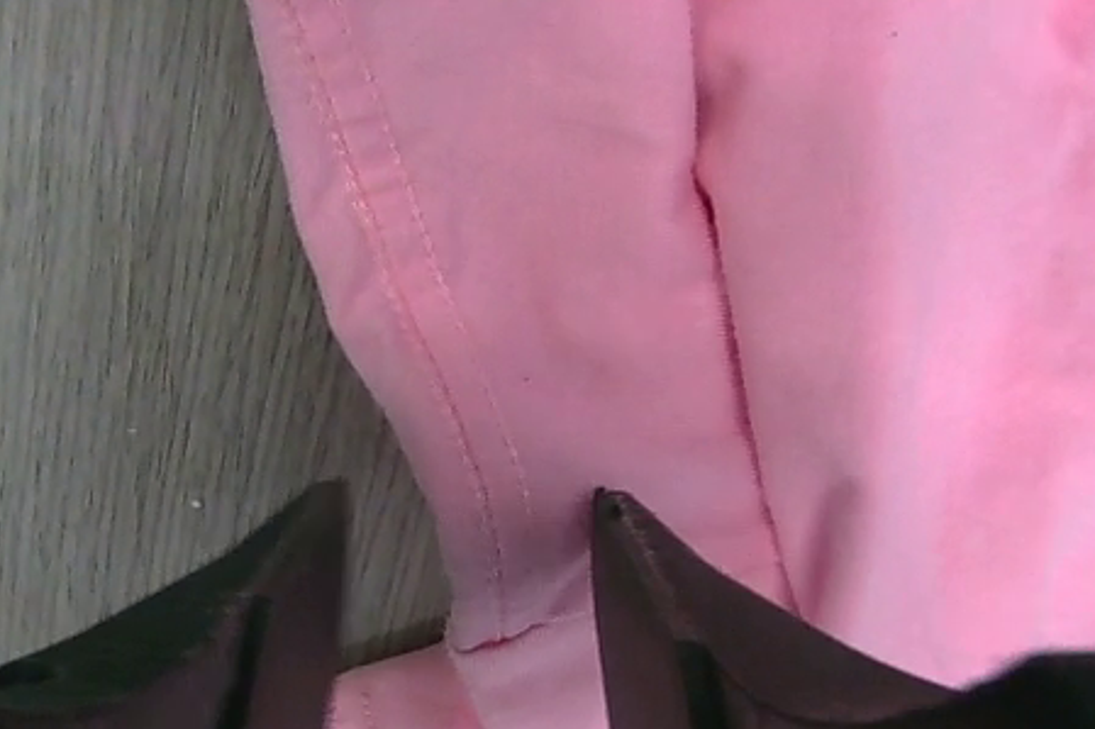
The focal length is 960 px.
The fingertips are 32 mm off the table.
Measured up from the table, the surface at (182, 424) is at 0 mm.
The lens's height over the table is 157 mm.
